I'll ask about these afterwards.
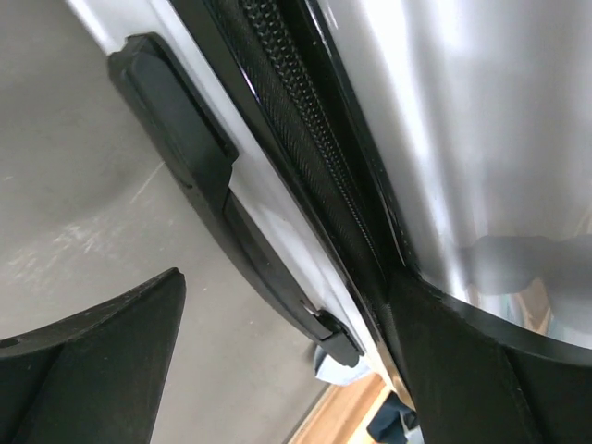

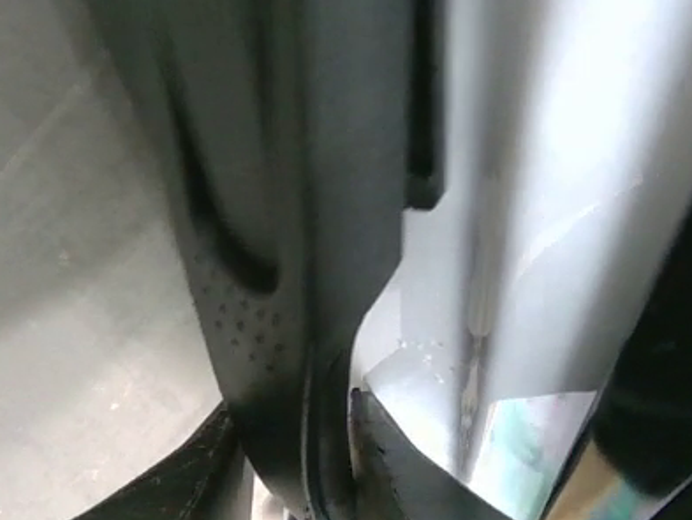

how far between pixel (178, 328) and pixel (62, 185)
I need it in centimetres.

Approx. 6.5 centimeters.

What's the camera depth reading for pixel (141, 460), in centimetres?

Approx. 20.5 centimeters.

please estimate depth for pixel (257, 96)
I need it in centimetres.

Approx. 7.1 centimeters.

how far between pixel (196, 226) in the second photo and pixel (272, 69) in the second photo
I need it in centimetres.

Approx. 3.2 centimeters.

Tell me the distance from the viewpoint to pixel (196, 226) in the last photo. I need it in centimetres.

Approx. 9.4 centimeters.

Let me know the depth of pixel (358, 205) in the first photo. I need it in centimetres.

Approx. 11.0 centimeters.

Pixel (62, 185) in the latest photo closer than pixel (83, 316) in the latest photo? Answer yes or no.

Yes.

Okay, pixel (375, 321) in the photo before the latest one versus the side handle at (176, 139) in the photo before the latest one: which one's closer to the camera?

The side handle at (176, 139) in the photo before the latest one.

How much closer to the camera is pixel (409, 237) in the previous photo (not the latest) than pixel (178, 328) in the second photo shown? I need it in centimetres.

7.3 centimeters.

